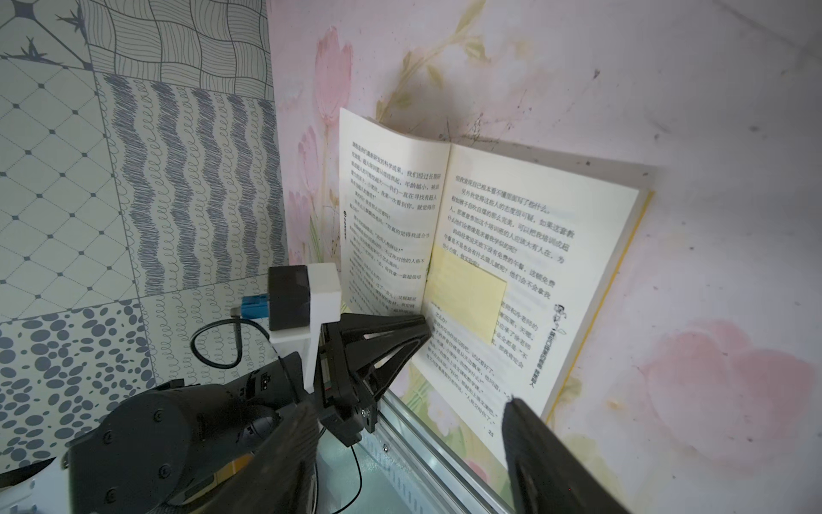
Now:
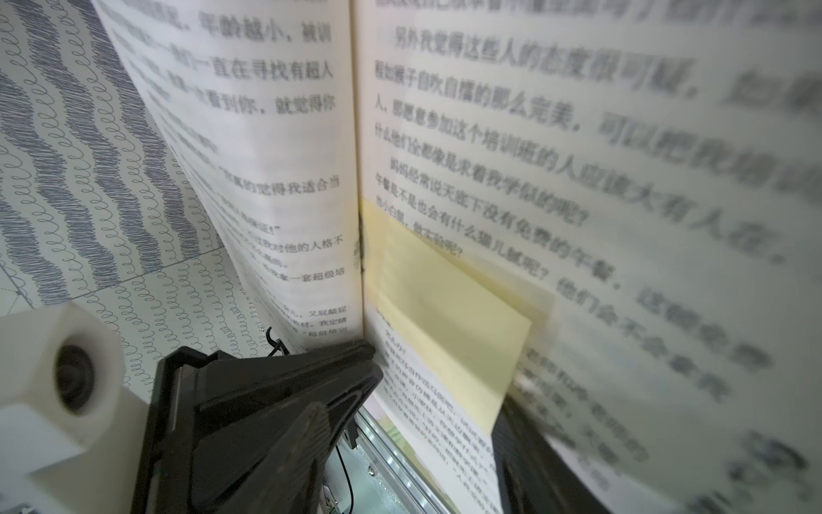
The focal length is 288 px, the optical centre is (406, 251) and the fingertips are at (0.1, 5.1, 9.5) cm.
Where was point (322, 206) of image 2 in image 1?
[421, 244]
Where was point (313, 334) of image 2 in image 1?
[396, 310]
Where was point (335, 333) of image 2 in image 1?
[406, 312]
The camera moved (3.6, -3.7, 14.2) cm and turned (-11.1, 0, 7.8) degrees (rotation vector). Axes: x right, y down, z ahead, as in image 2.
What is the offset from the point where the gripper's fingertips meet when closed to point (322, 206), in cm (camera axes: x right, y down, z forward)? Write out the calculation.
Match in image 1: (421, 244)
Lens distortion: small
Without the rotation = (421, 244) rotated by (11.1, 0, -7.8) degrees = (416, 185)
Shift in x = 416 - 322 = 94 px
Pixels from centre = 416 - 406 = 10 px
Depth = (focal length * move right - pixels from centre * move ahead) / shift = (288 * 3.6 - 10 * 14.2) / 94 = (1036.8 - 142) / 94 = 894.8 / 94 = 9.5 cm
Right of the camera = (x - centre x) * depth / focal length = (322 - 406) * 9.5 / 288 = -2.8 cm
Down from the camera = (y - centre y) * depth / focal length = (206 - 251) * 9.5 / 288 = -1.5 cm
From the fingertips = (right, down, depth) - fingertips = (-2.8, -1.5, 9.5) - (0.1, 5.1, 9.5) = (-2.9, -6.6, 0.0) cm
Between the fingers? no
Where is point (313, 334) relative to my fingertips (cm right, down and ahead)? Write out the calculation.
Match in image 1: (396, 310)
Lens distortion: small
Without the rotation = (396, 310) rotated by (11.1, 0, -7.8) degrees = (400, 254)
Shift in x = 400 - 313 = 87 px
Pixels from centre = 400 - 406 = -6 px
Depth = (focal length * move right - pixels from centre * move ahead) / shift = (288 * 3.6 - (-6) * 14.2) / 87 = (1036.8 - (-85.2)) / 87 = 1122 / 87 = 12.9 cm
Right of the camera ≈ -4.2 cm
Down from the camera ≈ 3.5 cm
From the fingertips = (right, down, depth) - fingertips = (-4.2, 3.5, 12.9) - (0.1, 5.1, 9.5) = (-4.3, -1.6, 3.4) cm
Between the fingers? no
